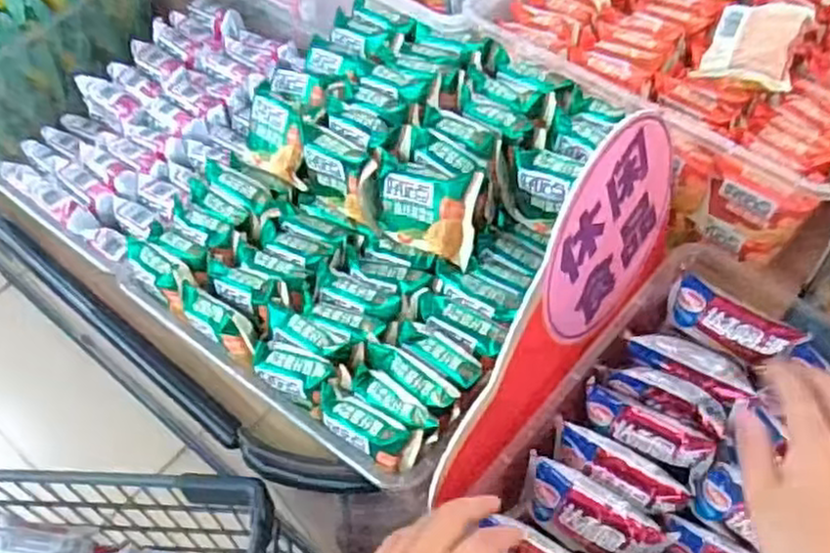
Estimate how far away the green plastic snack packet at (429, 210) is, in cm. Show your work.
Opposite edges: (358, 195), (475, 218)
Physical span ≈ 8.2 cm
Apparent span = sqrt((475 - 358)^2 + (218 - 195)^2) = 119 px
Focal length ≈ 730 px
Depth = focal length * physical span / apparent span = 730 * 8.2 / 119 = 50.3 cm
